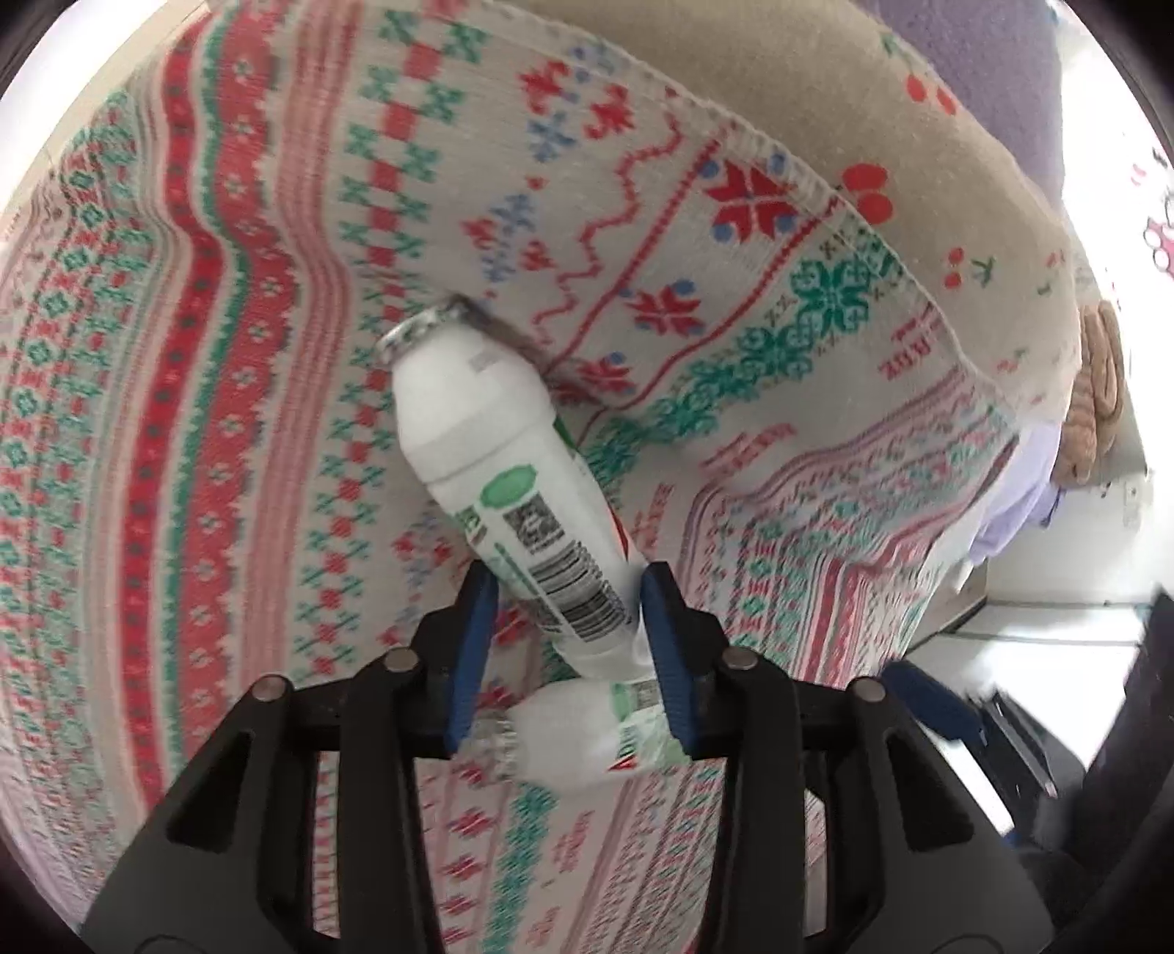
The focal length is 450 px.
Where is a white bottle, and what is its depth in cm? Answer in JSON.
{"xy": [486, 445], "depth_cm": 10.3}
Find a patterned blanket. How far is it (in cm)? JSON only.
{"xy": [213, 511], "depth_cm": 11.5}
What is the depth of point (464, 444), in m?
0.102
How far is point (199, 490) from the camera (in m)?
0.113
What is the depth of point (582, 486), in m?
0.115
